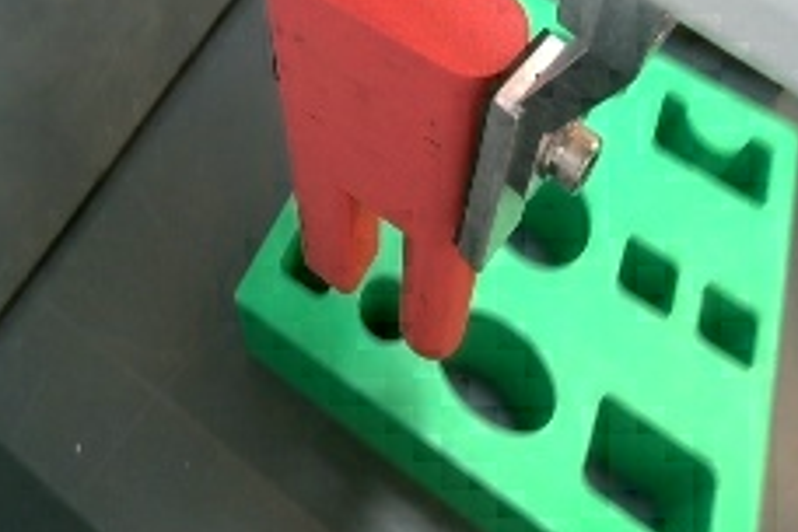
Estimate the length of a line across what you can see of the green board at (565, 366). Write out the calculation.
Physical span ≈ 24.8 cm
Edge pixels: (456, 510), (762, 110)
Span in pixels = sqrt((762 - 456)^2 + (510 - 110)^2) = 504 px
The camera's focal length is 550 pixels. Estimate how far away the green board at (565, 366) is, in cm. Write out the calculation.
Depth = focal length * physical span / span in pixels = 550 * 24.8 / 504 = 27.1 cm
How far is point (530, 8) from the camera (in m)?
0.339
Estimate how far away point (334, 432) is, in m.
0.280
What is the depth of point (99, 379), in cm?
28.6
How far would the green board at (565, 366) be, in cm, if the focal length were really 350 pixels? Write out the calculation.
Depth = focal length * physical span / span in pixels = 350 * 24.8 / 504 = 17.2 cm
